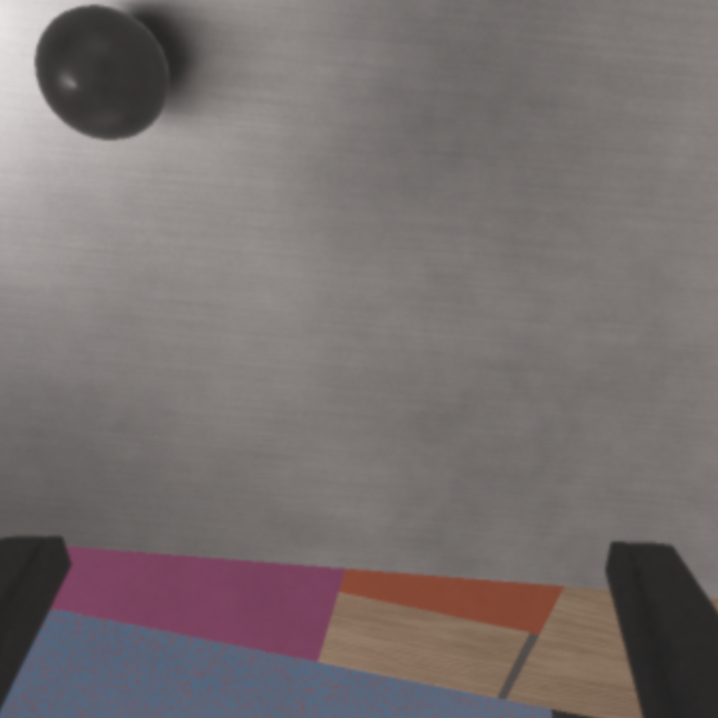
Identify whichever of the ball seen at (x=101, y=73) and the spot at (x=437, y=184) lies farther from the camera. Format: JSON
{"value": "spot at (x=437, y=184)"}
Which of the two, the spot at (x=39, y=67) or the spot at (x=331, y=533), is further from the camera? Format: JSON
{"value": "spot at (x=331, y=533)"}
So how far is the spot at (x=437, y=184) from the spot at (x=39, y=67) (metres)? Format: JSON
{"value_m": 0.09}
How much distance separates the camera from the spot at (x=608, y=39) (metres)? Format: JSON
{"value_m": 0.18}
